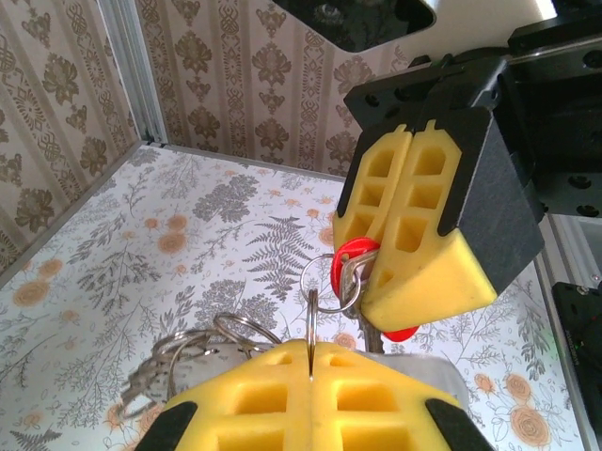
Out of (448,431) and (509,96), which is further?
(509,96)

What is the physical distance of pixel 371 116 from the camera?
160mm

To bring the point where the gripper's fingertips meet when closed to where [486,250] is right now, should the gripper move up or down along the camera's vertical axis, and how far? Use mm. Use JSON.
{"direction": "up", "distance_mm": 27}

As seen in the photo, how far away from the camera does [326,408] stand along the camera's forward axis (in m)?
0.06

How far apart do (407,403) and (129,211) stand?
1.949 feet

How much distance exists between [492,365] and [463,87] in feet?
1.38

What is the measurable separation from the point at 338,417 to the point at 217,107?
710 mm

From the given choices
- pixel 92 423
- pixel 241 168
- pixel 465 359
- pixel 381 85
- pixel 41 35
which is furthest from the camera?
pixel 241 168

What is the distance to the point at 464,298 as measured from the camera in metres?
0.11

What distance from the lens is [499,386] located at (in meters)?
0.41

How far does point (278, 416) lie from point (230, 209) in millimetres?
545

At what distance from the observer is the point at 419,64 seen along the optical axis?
145 mm

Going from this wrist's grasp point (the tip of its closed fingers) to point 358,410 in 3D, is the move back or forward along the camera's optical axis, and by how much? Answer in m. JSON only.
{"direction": "back", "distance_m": 0.020}

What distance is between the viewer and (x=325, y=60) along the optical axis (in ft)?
1.93

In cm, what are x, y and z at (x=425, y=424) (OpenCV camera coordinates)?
(1.9, 3.2, 5.8)

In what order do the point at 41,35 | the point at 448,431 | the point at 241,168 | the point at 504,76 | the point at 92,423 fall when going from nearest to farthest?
the point at 448,431, the point at 504,76, the point at 92,423, the point at 41,35, the point at 241,168

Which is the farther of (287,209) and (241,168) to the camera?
(241,168)

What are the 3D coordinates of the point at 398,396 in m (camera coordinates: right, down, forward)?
(0.017, 0.031, 0.066)

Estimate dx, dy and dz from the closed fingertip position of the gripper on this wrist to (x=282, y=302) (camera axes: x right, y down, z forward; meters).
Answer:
(-0.030, 0.065, 0.383)

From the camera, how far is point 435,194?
10.9 cm

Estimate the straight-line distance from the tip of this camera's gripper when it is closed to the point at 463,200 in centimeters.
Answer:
5.8

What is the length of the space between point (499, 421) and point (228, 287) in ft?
1.15

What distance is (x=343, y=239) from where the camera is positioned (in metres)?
0.13

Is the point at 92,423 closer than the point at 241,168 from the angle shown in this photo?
Yes

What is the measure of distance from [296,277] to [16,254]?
1.328 feet

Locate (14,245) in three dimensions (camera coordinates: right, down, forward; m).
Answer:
(-0.413, 0.028, 0.517)

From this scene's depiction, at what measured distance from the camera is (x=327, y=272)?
516mm
